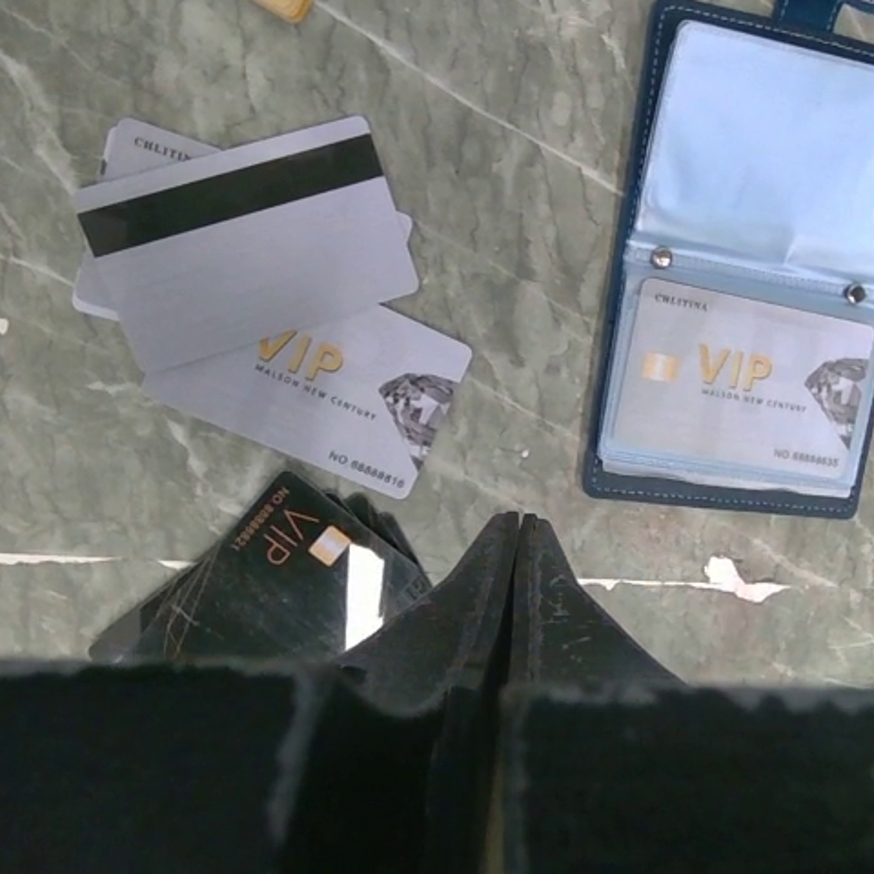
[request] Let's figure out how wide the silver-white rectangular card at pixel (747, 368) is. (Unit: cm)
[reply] 5.5 cm
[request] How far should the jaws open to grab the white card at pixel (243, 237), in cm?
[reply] 5.1 cm
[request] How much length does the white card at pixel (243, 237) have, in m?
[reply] 0.085 m
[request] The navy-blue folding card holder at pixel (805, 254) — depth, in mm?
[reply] 262 mm
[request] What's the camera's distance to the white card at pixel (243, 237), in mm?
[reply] 230 mm
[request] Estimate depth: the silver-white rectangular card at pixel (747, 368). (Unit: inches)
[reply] 10.3 in
